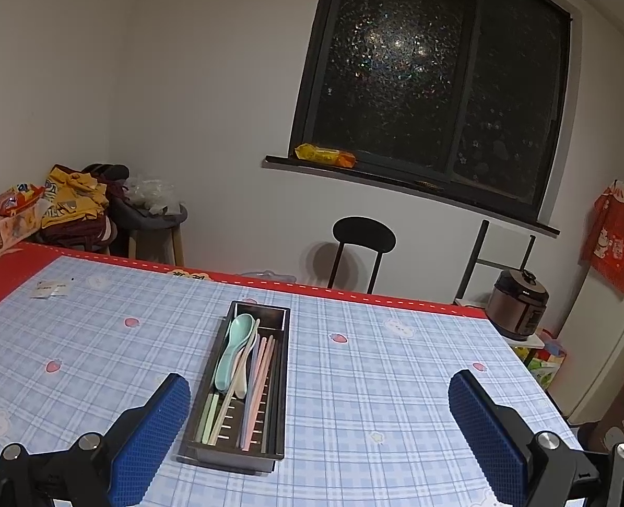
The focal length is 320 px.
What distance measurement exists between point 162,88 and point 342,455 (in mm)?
1446

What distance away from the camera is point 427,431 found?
1.179 feet

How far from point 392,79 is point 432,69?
213mm

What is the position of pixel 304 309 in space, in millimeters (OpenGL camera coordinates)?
(-15, -106, -606)

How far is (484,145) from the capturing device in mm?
1416

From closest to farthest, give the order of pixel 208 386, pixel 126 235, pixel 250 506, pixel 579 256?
pixel 250 506 < pixel 208 386 < pixel 126 235 < pixel 579 256

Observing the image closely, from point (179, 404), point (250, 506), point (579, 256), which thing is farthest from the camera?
point (579, 256)

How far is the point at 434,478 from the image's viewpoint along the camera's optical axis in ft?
0.942

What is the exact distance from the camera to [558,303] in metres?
1.596

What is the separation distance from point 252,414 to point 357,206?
1.142 meters

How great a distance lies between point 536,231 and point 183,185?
1.777 m

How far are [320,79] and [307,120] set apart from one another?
0.202 meters

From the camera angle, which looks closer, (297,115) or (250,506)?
(250,506)

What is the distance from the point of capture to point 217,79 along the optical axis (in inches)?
45.99

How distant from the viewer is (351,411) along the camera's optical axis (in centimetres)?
38.2

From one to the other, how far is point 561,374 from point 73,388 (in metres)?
2.171

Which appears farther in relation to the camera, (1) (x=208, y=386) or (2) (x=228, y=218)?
(2) (x=228, y=218)

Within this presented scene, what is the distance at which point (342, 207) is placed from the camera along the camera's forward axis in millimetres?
1382

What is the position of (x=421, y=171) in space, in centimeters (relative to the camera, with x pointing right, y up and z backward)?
(51.5, 40.0, -143.7)

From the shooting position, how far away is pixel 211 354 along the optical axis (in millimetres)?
441

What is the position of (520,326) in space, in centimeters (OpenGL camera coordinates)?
(91.5, -30.2, -116.8)

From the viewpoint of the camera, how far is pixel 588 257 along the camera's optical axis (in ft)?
4.527

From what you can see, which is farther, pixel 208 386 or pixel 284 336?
pixel 284 336
